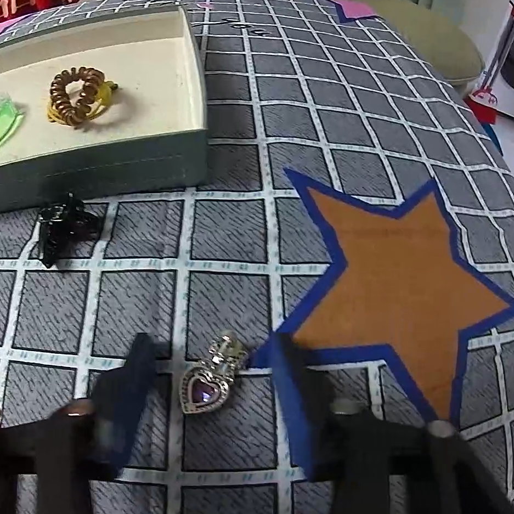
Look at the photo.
width (the heart pendant at x=202, y=391): 18 millimetres
